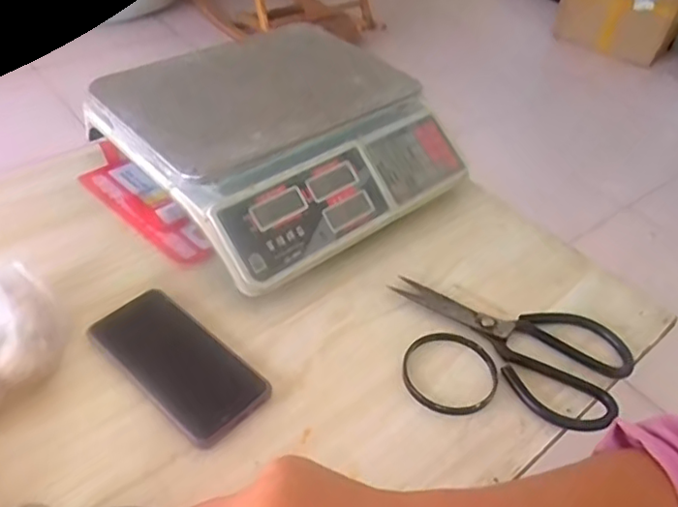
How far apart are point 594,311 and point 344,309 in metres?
0.247

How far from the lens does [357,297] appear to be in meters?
0.609

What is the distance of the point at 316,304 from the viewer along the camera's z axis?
23.63 inches

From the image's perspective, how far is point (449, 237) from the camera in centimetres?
68.1

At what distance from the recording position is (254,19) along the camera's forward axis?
2512mm

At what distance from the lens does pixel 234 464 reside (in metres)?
0.479

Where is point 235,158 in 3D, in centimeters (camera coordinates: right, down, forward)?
(-9.9, -9.1, 59.2)

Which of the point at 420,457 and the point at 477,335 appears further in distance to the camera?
the point at 477,335

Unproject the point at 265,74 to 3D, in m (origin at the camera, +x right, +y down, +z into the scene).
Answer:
(-0.085, -0.208, 0.723)

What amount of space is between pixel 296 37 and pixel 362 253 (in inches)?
12.34

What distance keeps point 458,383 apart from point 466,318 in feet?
0.238

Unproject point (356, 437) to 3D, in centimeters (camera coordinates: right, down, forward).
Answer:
(1.4, 14.9, 50.1)

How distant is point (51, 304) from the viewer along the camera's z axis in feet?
1.784

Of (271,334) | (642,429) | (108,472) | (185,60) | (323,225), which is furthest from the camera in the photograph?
(185,60)

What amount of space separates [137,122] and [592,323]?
48.7 cm

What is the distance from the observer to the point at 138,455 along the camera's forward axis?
0.482m

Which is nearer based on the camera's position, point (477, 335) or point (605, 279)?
point (477, 335)

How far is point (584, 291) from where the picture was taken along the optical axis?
63.1 cm

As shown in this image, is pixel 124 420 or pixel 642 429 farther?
pixel 124 420

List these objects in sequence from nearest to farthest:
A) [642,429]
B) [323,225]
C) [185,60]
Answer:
[642,429]
[323,225]
[185,60]

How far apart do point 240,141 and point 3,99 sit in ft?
5.579

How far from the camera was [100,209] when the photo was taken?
69.1 centimetres

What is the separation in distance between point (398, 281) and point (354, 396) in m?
0.146
